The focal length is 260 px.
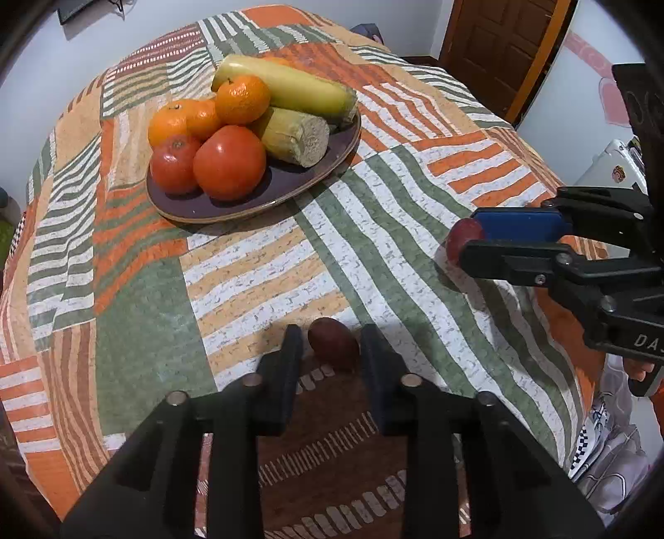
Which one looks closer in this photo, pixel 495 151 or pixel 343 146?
pixel 343 146

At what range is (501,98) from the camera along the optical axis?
1.20m

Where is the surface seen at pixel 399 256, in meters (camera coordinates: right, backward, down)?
(0.038, -0.145, -0.006)

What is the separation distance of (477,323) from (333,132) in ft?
0.56

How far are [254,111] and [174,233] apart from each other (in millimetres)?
101

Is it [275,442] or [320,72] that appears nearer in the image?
[275,442]

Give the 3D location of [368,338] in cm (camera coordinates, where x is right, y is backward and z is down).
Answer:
(1.5, -10.4, 3.0)

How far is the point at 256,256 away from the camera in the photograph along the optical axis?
153 mm

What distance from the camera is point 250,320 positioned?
0.13 meters

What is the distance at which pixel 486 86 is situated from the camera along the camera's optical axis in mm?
1239

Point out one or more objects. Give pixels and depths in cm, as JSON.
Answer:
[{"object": "striped tablecloth", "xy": [258, 265], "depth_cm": 15.0}]

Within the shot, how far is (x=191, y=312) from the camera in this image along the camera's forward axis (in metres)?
0.14

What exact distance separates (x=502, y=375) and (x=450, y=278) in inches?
2.53

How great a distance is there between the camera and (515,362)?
112mm

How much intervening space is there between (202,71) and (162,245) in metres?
0.29

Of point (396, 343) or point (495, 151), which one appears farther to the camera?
point (495, 151)

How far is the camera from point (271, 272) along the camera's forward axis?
0.15 meters

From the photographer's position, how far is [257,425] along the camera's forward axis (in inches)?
2.51
